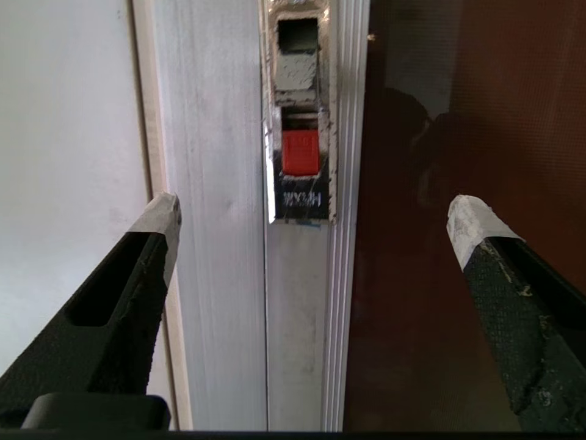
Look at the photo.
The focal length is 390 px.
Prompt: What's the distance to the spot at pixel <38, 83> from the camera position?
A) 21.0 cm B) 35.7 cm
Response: B) 35.7 cm

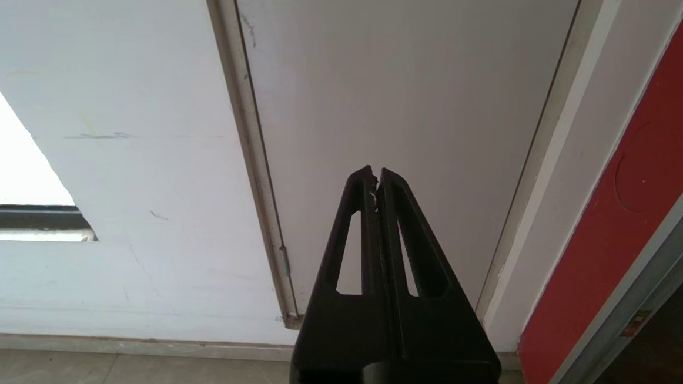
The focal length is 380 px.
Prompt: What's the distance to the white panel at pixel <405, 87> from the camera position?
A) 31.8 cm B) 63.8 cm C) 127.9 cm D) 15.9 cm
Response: B) 63.8 cm

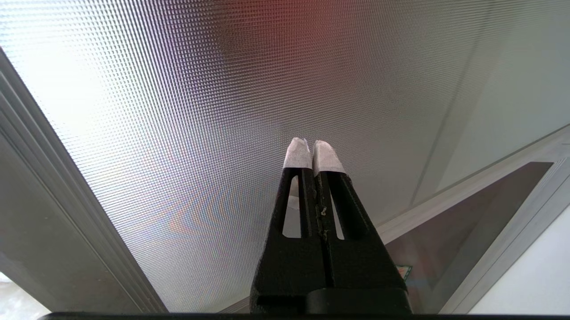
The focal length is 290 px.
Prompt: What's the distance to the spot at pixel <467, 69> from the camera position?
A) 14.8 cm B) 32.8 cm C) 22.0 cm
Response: B) 32.8 cm

